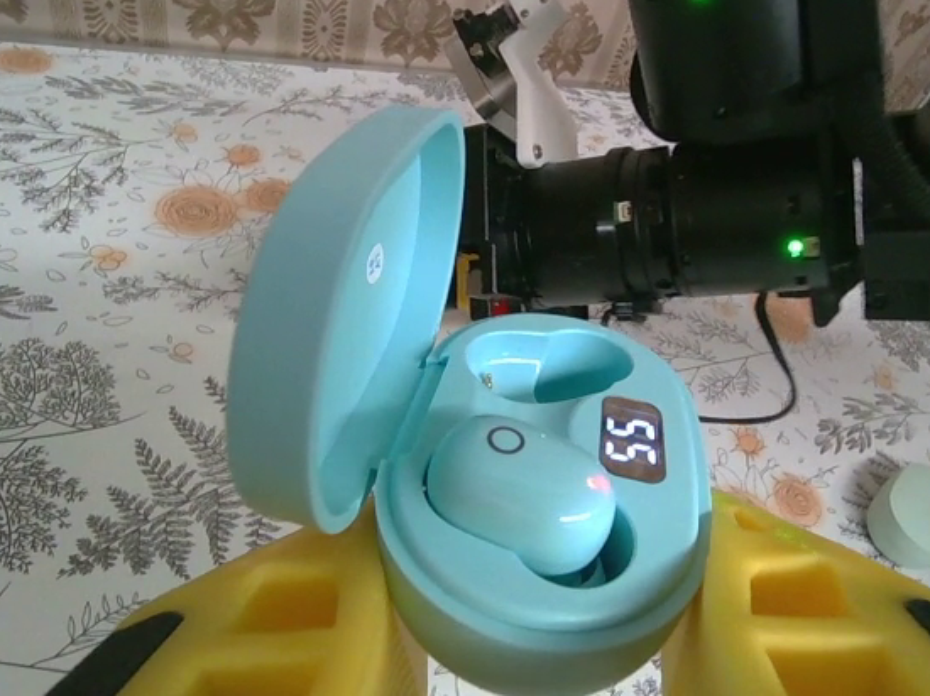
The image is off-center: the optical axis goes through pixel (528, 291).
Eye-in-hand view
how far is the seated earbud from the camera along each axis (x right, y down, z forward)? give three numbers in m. (0.000, 0.021, 0.066)
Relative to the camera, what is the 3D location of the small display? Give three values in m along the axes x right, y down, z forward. (0.013, 0.019, 0.084)
